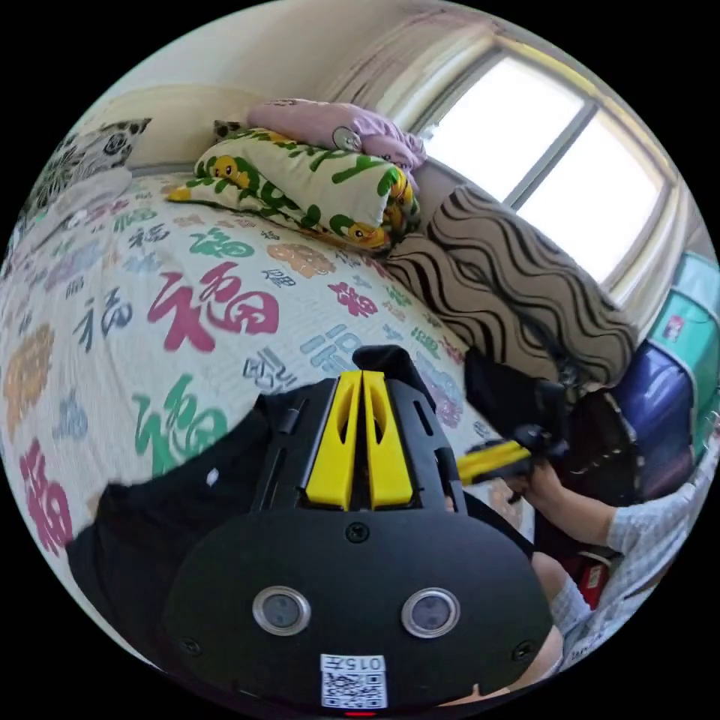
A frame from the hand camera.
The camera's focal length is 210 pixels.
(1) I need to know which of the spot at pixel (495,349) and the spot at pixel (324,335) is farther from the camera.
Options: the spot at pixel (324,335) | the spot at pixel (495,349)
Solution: the spot at pixel (495,349)
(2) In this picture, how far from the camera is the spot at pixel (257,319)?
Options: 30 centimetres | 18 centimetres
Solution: 30 centimetres
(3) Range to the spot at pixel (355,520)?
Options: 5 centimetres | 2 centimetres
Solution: 5 centimetres
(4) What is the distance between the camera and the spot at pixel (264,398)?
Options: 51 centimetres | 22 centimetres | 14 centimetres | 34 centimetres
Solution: 22 centimetres
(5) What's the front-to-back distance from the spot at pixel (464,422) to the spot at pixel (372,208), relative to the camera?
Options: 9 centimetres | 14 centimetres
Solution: 9 centimetres
